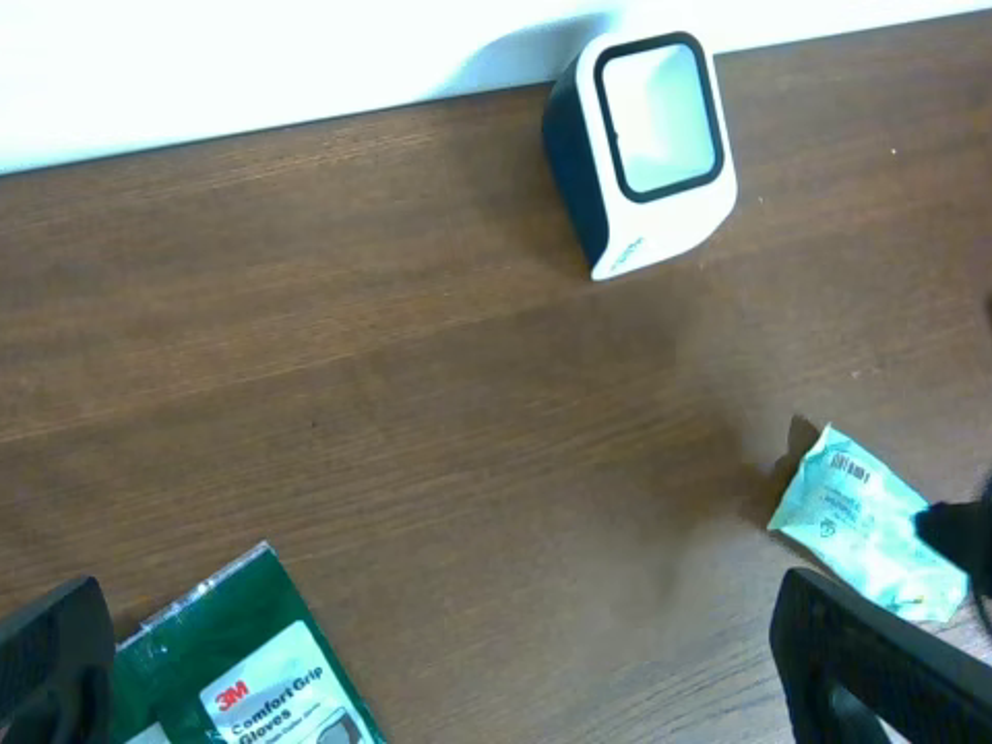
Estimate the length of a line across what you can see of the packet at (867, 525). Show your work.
Physical size ~ 12.3 cm
Edges: (796, 475), (964, 592)
Apparent size = sqrt((964 - 796)**2 + (592 - 475)**2) = 205 px
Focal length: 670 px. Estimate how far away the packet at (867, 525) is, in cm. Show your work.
Depth = focal length * physical size / apparent size = 670 * 12.3 / 205 = 40.2 cm
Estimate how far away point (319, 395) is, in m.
0.385
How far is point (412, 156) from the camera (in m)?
0.427
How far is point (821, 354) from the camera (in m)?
0.454
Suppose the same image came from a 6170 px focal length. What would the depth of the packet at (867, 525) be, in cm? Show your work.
Depth = focal length * physical size / apparent size = 6170 * 12.3 / 205 = 370.2 cm
